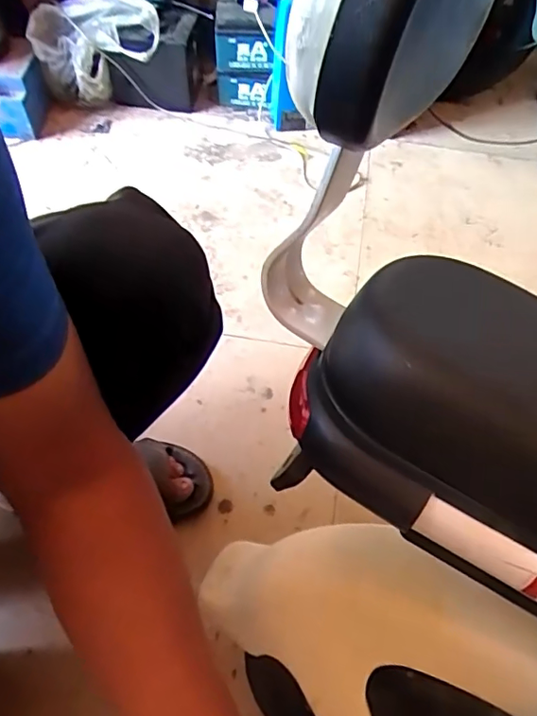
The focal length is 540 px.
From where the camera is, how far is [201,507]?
0.776m

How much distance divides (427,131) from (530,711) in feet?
3.807

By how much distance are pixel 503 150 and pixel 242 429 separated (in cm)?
89.4

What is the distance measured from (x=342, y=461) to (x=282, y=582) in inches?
9.05

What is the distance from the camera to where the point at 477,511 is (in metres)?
0.253

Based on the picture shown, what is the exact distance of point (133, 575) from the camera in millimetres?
367

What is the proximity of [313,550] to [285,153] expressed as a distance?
3.102 ft

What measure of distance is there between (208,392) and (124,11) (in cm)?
83.4

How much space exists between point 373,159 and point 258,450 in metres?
0.725

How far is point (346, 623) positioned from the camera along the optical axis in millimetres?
409

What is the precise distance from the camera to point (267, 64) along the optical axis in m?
1.162

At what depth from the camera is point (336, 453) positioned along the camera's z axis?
279 mm

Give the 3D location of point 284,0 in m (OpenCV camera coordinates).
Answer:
(0.030, -0.694, 1.036)

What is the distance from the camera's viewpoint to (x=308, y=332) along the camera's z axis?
1.028 ft

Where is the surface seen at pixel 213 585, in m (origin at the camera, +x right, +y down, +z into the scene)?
(-0.053, 0.218, 0.516)

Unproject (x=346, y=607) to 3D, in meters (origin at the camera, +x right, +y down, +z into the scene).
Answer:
(0.060, 0.191, 0.413)

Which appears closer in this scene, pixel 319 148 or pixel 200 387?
pixel 200 387

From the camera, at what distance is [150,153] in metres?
1.198

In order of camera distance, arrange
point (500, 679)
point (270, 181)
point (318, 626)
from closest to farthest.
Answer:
point (500, 679), point (318, 626), point (270, 181)

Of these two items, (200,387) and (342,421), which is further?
(200,387)

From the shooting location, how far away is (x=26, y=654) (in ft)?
2.240

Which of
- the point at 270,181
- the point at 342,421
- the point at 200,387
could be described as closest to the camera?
the point at 342,421
